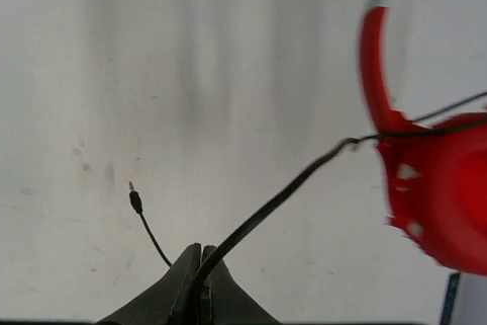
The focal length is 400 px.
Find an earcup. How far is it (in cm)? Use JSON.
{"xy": [471, 191], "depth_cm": 19.7}
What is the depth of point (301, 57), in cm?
41.9
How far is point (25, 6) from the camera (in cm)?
30.4
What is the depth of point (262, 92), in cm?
41.0
